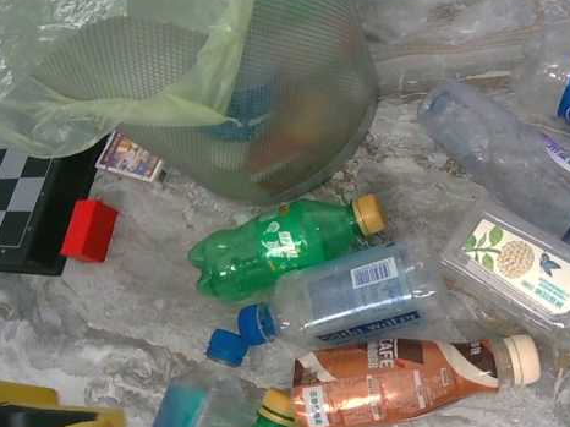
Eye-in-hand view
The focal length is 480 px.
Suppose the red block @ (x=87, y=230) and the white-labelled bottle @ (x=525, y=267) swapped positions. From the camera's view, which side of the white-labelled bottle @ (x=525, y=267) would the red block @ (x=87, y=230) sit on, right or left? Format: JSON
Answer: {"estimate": "right"}
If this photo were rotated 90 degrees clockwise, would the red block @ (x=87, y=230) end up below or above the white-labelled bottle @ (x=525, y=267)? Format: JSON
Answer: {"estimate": "above"}
